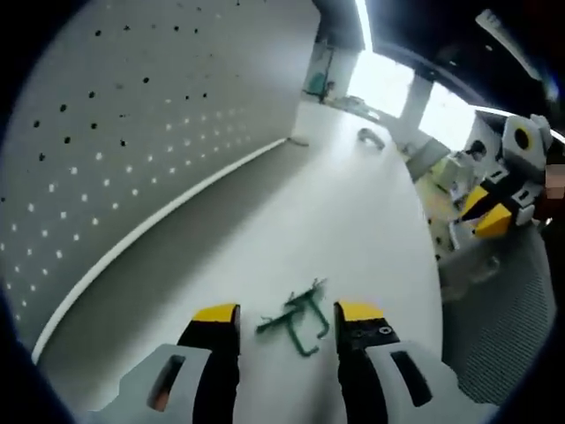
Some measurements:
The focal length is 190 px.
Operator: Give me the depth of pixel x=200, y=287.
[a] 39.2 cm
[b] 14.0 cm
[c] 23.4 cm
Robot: b
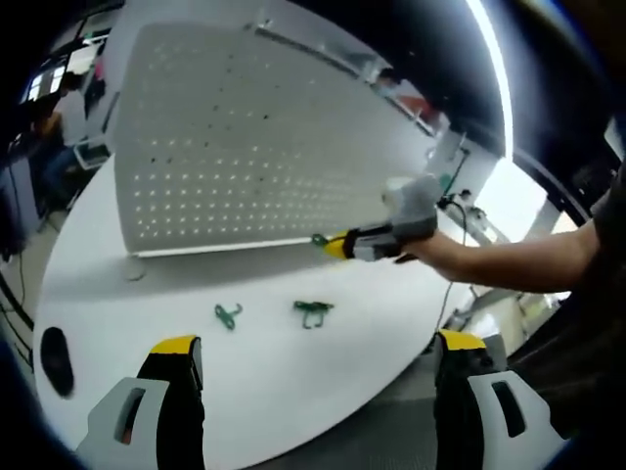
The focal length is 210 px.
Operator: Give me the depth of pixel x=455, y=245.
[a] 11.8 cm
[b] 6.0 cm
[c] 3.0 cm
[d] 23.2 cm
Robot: d
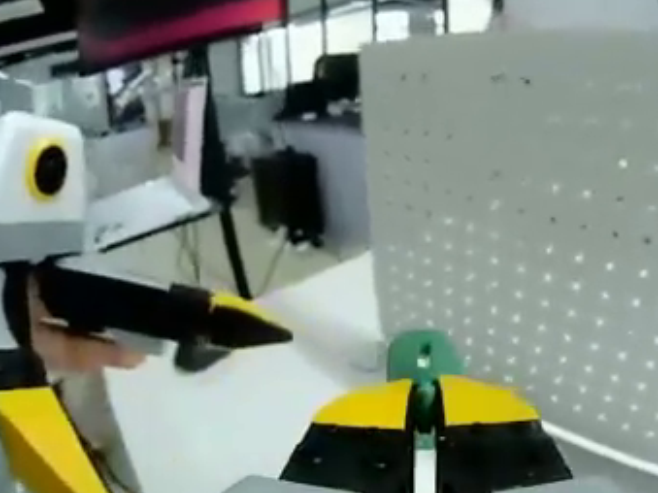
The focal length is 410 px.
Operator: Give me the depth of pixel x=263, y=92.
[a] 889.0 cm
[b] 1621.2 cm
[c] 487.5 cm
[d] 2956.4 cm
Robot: c
